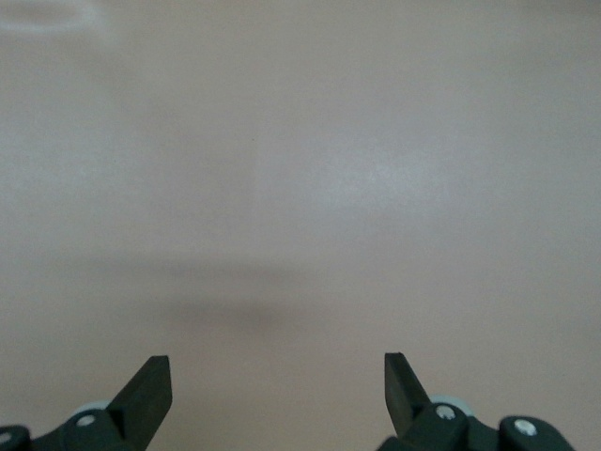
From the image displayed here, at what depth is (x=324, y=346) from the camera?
0.636 metres

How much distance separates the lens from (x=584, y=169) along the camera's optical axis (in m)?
0.603

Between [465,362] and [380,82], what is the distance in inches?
19.77

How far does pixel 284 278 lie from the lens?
2.079 ft

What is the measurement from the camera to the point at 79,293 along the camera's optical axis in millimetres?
652

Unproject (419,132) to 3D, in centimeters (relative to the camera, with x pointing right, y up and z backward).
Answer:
(19.7, 16.1, -61.3)

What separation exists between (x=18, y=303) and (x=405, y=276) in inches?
27.52

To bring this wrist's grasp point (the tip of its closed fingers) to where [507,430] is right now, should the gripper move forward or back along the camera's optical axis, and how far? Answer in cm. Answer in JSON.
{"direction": "back", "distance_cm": 6.8}

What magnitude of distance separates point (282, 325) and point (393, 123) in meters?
0.397

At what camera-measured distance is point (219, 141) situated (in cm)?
62.9

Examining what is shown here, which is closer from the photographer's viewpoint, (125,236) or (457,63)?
(457,63)

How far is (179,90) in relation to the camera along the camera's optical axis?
628 millimetres

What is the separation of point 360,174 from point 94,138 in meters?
0.472

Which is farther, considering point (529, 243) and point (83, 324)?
point (83, 324)

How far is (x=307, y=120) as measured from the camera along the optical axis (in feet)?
2.036

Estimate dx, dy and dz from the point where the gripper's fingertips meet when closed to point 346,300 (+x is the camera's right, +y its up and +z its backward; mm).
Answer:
(86, -67, -467)

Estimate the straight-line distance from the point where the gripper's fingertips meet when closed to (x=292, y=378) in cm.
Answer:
52.0

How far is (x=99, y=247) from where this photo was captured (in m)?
0.648

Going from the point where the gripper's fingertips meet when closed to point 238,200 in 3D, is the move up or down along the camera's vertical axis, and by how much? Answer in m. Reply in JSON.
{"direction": "up", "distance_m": 0.106}

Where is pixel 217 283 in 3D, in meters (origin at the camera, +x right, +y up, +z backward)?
(-0.150, -0.099, -0.639)

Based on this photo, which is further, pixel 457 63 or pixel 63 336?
pixel 63 336

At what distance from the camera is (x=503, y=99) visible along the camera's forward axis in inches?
23.80

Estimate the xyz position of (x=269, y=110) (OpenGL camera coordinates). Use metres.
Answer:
(-0.056, 0.200, -0.623)

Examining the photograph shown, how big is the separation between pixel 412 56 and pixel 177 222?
1.619 feet

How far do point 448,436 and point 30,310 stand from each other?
783mm
